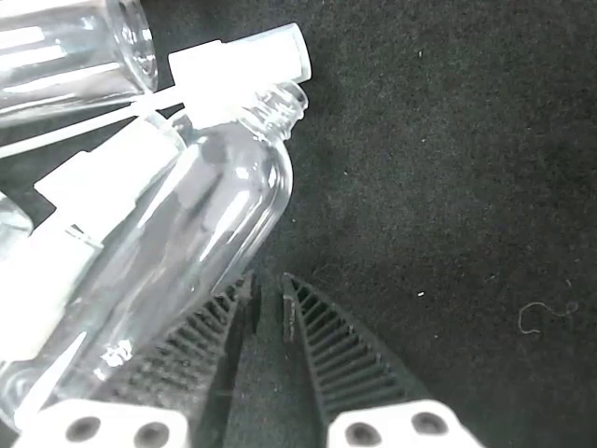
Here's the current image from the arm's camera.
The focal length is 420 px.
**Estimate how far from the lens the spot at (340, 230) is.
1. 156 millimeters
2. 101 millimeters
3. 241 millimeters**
1.

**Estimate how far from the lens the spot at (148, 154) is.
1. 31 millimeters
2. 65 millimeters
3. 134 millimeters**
3.

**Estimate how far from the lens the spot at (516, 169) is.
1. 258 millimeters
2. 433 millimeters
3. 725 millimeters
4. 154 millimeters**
4.

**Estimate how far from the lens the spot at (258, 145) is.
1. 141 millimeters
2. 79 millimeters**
1.

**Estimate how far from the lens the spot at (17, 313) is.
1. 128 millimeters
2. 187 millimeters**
1.

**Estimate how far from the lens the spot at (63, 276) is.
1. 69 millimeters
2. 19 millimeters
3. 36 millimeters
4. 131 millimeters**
4.

